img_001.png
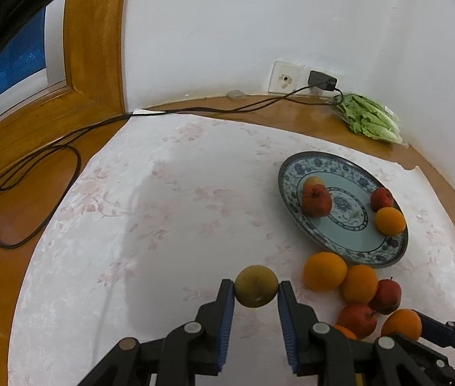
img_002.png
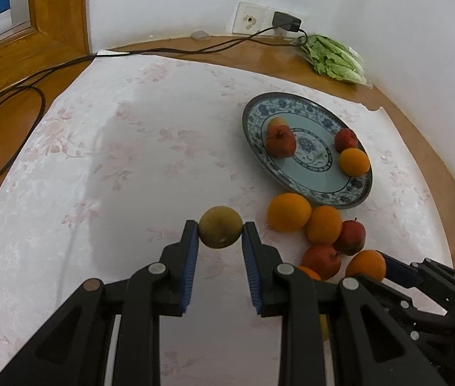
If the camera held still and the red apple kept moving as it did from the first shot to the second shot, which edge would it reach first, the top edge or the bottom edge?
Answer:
the top edge
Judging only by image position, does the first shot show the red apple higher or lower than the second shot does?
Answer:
lower
